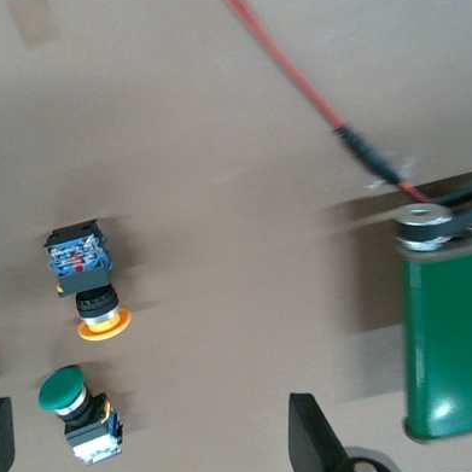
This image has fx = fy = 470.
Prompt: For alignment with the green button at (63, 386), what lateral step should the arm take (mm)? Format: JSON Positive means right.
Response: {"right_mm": -82}

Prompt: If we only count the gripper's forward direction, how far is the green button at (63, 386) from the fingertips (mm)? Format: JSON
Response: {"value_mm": 187}

